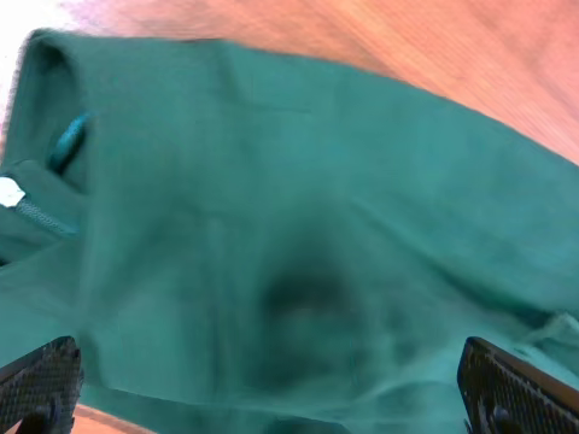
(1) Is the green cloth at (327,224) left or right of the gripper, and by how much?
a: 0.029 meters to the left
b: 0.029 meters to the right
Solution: b
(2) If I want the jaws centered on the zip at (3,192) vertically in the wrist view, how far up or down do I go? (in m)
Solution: 0.015 meters up
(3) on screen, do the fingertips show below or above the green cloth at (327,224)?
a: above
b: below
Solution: b
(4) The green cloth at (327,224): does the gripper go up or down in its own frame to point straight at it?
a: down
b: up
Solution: a
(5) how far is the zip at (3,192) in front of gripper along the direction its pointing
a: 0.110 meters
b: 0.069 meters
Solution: b
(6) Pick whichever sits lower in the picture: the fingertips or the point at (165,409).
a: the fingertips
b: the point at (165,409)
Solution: b
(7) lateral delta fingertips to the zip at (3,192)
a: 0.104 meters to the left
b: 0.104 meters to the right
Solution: a
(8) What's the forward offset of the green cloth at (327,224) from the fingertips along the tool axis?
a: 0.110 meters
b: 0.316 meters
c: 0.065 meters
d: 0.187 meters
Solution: a
